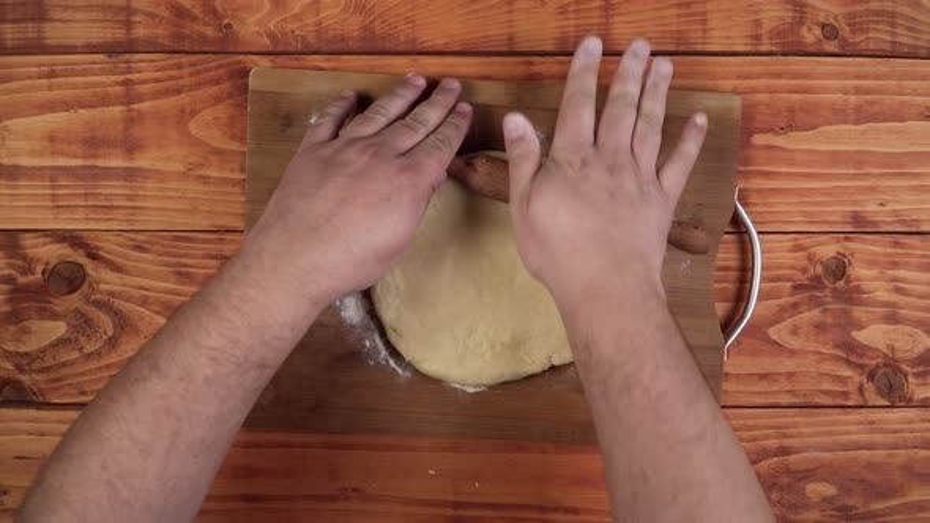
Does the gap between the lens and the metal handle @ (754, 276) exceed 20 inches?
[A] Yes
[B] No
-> A
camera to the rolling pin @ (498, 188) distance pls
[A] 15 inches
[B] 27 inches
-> B
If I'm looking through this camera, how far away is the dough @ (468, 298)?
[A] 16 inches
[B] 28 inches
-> B
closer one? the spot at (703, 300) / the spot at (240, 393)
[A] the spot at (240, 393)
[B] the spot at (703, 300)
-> A
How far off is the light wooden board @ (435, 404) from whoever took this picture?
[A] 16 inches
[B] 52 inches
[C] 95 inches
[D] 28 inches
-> D
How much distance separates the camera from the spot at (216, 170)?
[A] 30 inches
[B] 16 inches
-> A
